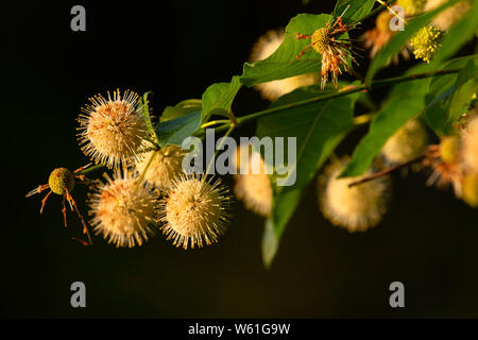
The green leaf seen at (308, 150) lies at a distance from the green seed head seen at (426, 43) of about 0.07 m.
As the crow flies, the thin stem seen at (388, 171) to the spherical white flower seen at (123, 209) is 0.11 m.
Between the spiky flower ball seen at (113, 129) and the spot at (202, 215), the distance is 0.05 m.
